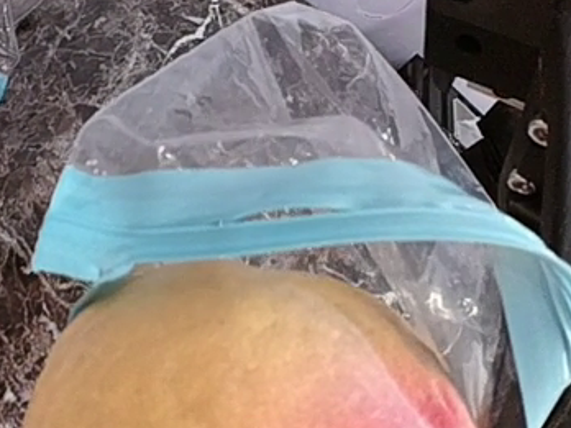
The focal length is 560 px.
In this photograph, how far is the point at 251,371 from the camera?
6.6 centimetres

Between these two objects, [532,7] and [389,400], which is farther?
[532,7]

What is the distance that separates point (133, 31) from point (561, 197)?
0.34 metres

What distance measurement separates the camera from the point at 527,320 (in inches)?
2.88

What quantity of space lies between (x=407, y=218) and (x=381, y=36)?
59.4 cm

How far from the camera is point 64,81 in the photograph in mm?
302

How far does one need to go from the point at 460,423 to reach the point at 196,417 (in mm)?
36

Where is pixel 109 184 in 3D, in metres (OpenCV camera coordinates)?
(-0.026, -0.004, 0.079)

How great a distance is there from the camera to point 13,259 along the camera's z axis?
0.24 meters

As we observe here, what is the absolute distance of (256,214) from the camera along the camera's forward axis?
7.5cm

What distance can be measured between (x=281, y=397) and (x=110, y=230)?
3.3cm

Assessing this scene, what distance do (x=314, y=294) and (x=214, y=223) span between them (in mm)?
17

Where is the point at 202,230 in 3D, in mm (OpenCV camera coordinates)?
(-11, 2, 75)

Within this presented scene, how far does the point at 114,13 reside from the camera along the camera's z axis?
35.3 cm

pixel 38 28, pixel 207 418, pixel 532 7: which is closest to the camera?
pixel 207 418

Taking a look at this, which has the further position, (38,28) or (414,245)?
(38,28)

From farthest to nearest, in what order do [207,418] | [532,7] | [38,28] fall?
[38,28], [532,7], [207,418]

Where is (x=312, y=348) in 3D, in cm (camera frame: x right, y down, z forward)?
(0.4, 1.7, 7.0)

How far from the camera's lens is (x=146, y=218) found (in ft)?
0.25

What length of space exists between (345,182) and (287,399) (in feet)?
0.09

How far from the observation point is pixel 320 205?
73mm

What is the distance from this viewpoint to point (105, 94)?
12.49 inches

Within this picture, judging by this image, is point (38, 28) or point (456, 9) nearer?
point (456, 9)
